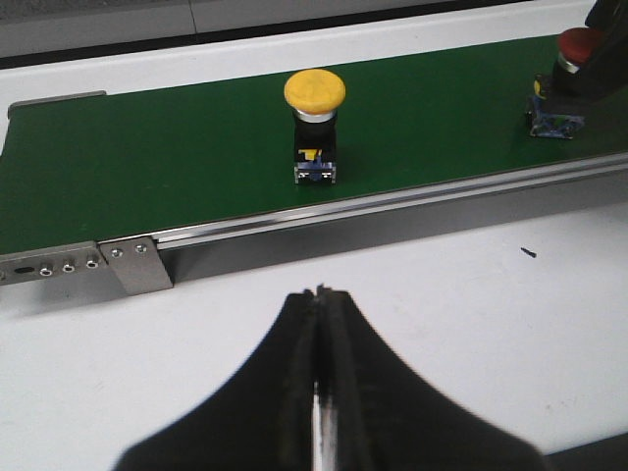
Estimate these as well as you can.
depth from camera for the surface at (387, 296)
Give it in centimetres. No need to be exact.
Approximately 37 cm.
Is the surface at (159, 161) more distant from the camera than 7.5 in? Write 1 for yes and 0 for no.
1
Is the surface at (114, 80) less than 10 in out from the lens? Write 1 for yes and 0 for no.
0
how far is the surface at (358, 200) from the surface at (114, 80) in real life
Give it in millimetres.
Approximately 334 mm.
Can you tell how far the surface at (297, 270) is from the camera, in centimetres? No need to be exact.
Approximately 38 cm.
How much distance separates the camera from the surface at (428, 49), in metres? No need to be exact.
Approximately 0.56 m.
